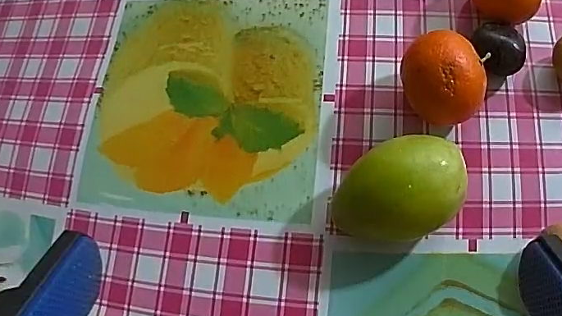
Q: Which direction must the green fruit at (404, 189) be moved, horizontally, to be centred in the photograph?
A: left
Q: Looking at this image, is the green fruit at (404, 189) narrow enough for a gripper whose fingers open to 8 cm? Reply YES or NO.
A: YES
